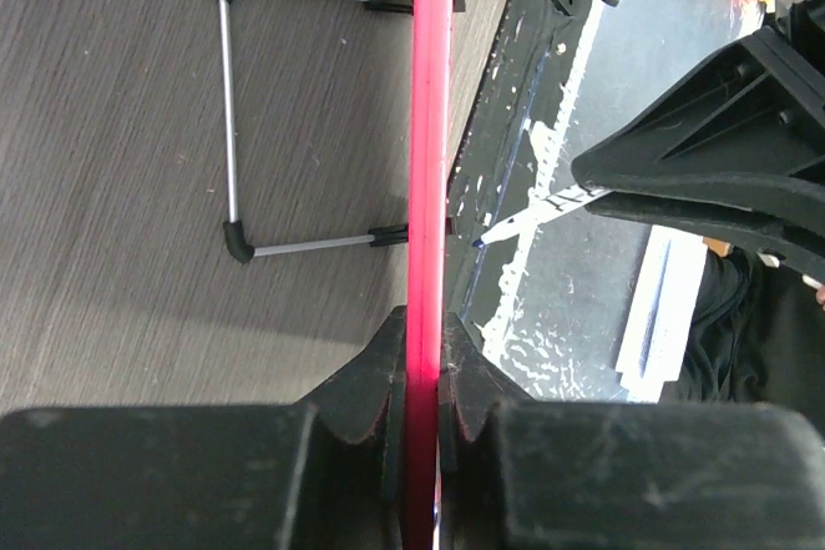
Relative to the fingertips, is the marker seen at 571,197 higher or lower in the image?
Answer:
Higher.
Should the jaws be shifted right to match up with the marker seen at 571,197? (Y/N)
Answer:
Y.
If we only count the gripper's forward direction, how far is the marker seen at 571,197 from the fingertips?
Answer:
About 88 millimetres.
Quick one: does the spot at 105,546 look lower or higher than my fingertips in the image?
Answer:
Lower.
